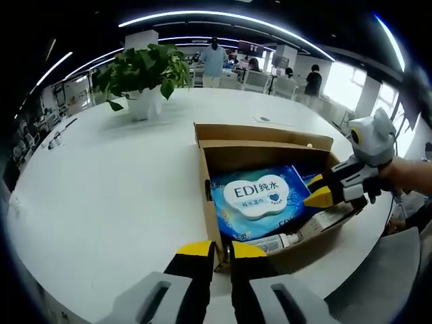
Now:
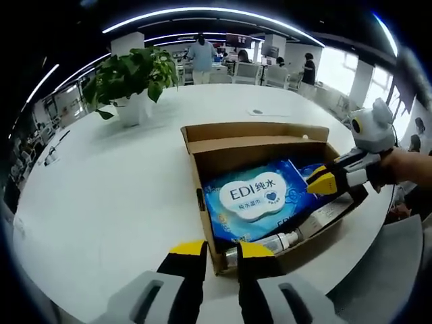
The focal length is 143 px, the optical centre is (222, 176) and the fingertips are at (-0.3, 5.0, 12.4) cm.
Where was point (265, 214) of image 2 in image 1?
[268, 214]
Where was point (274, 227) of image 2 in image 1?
[275, 227]
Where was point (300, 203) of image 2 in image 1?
[301, 206]
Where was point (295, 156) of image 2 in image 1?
[298, 163]
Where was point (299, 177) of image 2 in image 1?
[301, 182]
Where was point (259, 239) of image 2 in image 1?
[260, 238]
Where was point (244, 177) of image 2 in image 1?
[249, 177]
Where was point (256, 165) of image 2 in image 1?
[261, 167]
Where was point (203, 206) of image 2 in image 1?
[210, 197]
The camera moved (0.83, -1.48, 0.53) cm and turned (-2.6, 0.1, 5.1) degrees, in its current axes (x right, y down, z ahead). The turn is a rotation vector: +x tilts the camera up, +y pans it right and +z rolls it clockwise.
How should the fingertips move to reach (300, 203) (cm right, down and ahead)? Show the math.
Match in image 1: (301, 206)
Lens distortion: large, but it has little effect on this depth
With the camera's turn undone = (301, 206) rotated by (2.6, -0.1, -5.1) degrees = (302, 192)
Parallax in y = 192 − 203 = -11 px
Pixels from centre = 192 − 176 = 16 px
Depth = (focal length × move down − pixels from centre × move ahead) ÷ parallax = (143 × (-1.48) − 16 × 0.53) ÷ (-11) = (-211.64 − 8.48) ÷ (-11) = -220.12 ÷ (-11) = 20.0 cm
Right of the camera ≈ 12.4 cm
Down from the camera ≈ 4.4 cm
Offset = (right, down, depth) − fingertips = (12.4, 4.4, 20.0) − (-0.3, 5.0, 12.4) = (12.7, -0.6, 7.6) cm
Between the fingers? no
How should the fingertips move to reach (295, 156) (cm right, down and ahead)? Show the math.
Match in image 1: (298, 163)
Lens distortion: small
With the camera's turn undone = (298, 163) rotated by (2.6, -0.1, -5.1) degrees = (296, 150)
Parallax in y = 150 − 156 = -6 px, too small to triangulate
Estimated depth ≈ 25.3 cm
Right of the camera ≈ 14.3 cm
Down from the camera ≈ -3.8 cm
Offset = (right, down, depth) − fingertips = (14.3, -3.8, 25.3) − (-0.3, 5.0, 12.4) = (14.6, -8.8, 12.9) cm
Between the fingers? no
